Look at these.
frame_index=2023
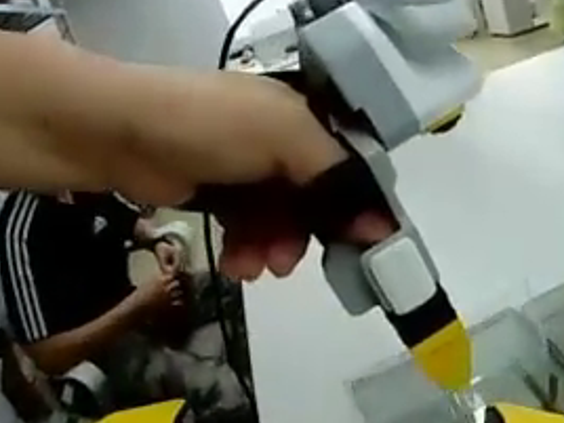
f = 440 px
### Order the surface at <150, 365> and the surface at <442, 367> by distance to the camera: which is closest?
surface at <442, 367>

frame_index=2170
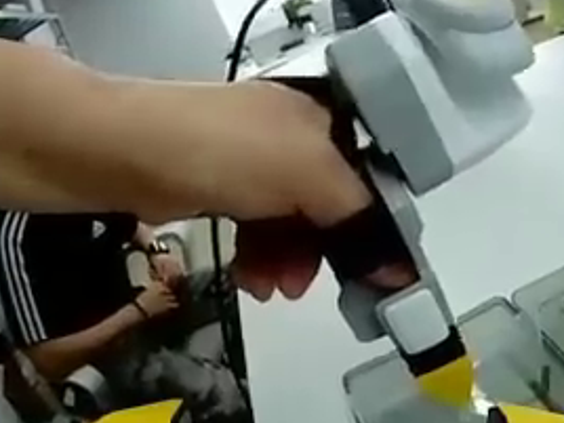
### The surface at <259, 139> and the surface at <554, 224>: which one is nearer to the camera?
surface at <259, 139>

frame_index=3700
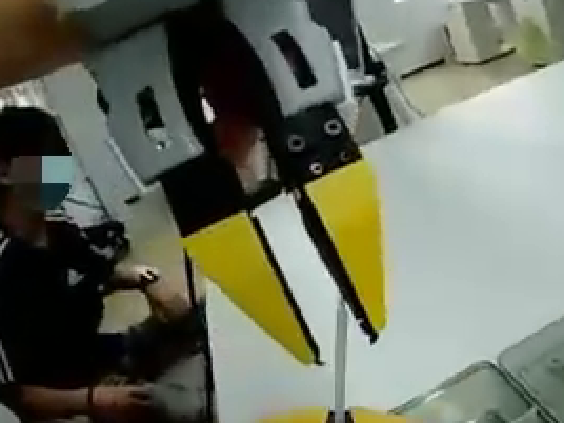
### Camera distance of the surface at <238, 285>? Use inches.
4.8

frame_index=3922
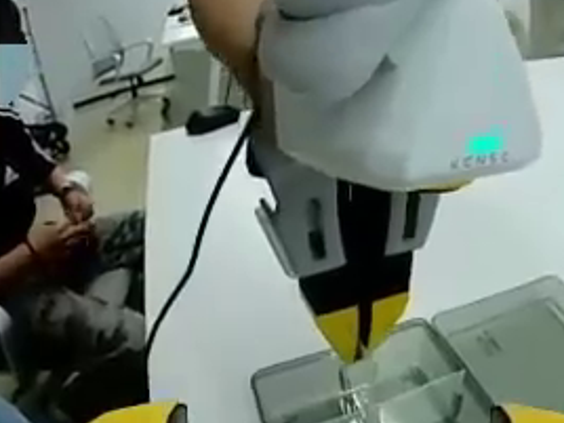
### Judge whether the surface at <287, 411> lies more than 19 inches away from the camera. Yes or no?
no

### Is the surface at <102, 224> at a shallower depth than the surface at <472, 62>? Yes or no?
no

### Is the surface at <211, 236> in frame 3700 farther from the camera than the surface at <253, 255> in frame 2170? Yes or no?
no

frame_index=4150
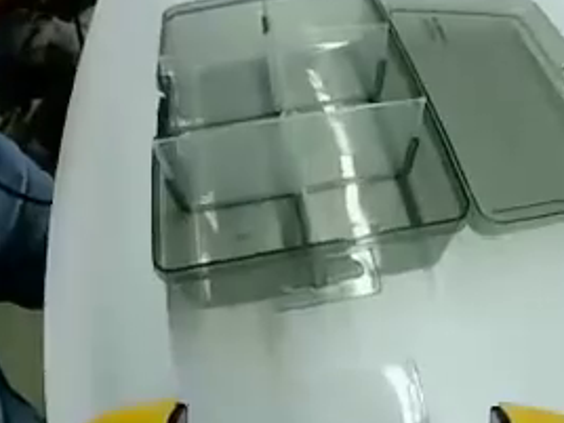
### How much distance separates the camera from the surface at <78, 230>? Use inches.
8.5

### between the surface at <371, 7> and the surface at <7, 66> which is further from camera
surface at <7, 66>

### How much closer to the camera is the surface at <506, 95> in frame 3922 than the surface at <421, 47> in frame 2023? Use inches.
2.9

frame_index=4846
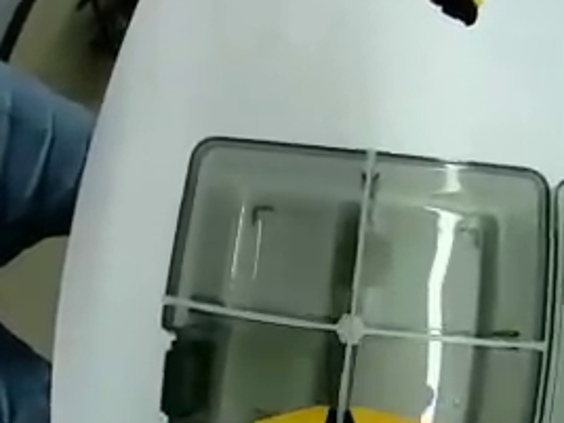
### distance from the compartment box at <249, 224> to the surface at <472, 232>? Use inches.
3.6

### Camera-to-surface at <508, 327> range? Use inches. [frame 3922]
10.8

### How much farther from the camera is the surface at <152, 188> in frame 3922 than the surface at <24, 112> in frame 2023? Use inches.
17.5

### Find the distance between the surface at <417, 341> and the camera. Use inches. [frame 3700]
13.4

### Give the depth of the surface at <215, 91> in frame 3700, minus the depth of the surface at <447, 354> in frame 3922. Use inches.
-2.6

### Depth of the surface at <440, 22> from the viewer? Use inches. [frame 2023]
6.3

